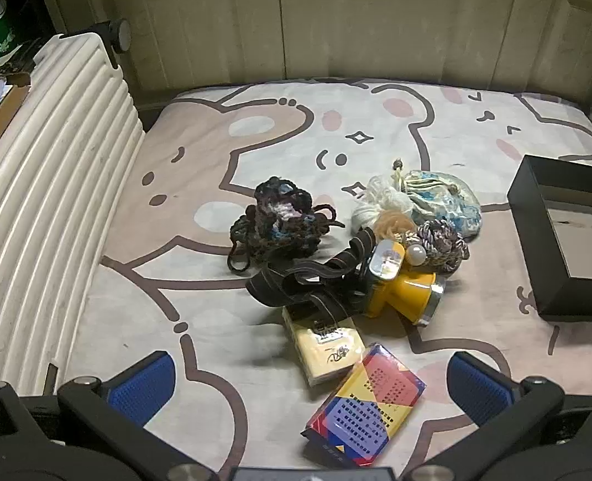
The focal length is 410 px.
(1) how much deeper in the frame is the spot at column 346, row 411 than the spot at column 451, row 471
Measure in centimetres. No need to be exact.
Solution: The additional distance from the camera to the spot at column 346, row 411, beyond the spot at column 451, row 471, is 23 cm.
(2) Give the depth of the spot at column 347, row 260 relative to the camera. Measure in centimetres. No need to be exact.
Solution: From the viewpoint of this photo, the spot at column 347, row 260 is 34 cm away.
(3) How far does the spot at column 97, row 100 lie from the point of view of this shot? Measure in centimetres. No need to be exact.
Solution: The distance from the camera to the spot at column 97, row 100 is 46 cm.
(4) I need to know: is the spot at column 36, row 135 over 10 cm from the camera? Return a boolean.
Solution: True
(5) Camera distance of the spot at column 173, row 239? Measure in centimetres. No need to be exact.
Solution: From the lens, the spot at column 173, row 239 is about 46 cm away.
